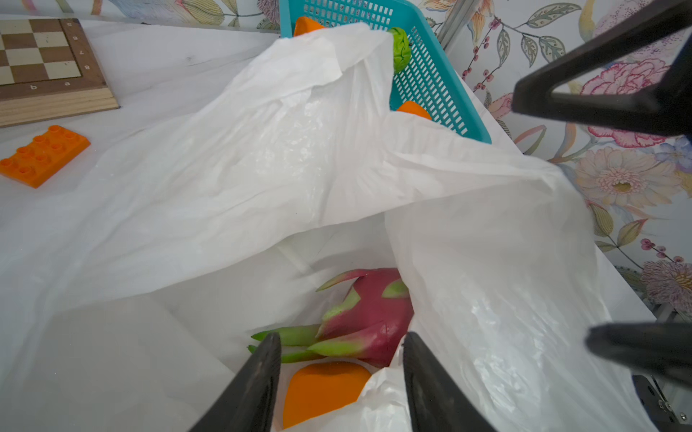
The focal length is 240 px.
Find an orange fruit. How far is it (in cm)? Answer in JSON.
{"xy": [322, 389], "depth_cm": 17.7}
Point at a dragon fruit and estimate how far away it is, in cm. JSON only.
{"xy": [369, 321], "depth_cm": 20.1}
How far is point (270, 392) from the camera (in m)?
0.08
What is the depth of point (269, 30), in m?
0.51
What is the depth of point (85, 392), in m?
0.18
